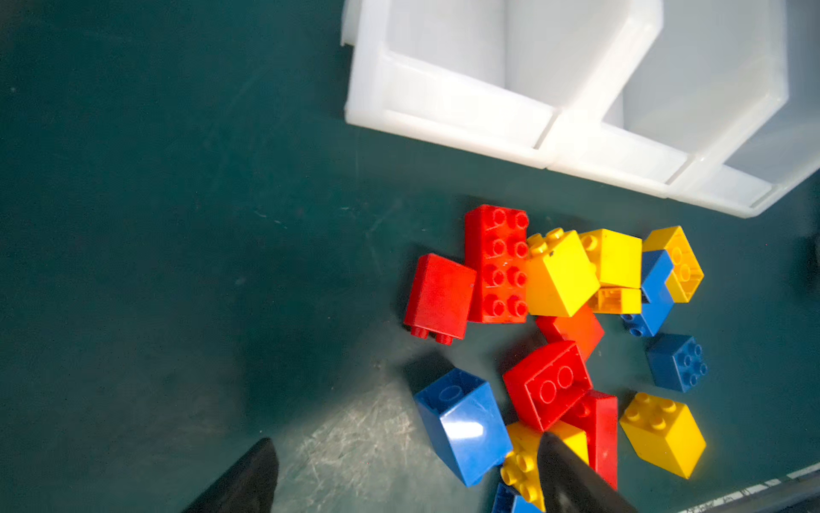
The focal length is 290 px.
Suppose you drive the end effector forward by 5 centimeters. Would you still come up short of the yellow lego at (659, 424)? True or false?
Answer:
true
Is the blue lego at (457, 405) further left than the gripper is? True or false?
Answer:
false
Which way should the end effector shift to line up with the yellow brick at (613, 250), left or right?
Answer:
right
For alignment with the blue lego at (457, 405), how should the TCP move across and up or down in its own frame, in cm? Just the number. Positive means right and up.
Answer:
2.7, -2.7
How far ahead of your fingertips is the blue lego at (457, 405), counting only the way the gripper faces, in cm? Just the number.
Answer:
3.7
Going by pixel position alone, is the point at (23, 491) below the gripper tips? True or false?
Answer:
true
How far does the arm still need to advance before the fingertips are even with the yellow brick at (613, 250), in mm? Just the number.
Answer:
108
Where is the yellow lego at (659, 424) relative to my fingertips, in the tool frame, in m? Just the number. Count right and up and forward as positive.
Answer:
0.182, -0.091, 0.074
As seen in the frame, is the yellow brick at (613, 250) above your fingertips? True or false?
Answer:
true
